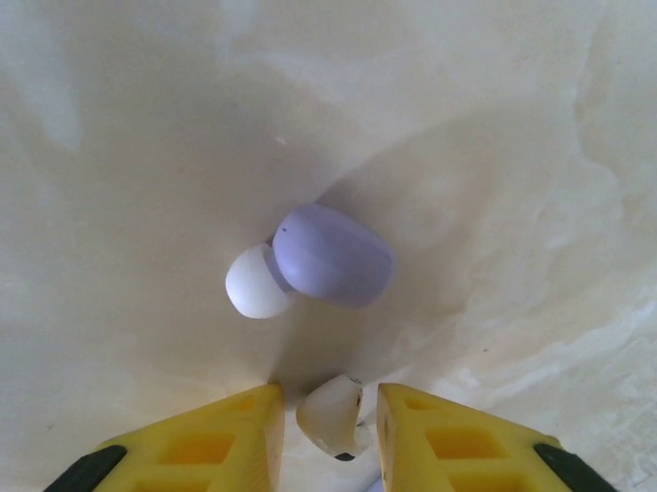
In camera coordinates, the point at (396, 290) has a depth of 87mm.
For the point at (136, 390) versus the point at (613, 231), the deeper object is the point at (613, 231).
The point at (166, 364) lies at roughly 76mm from the camera.
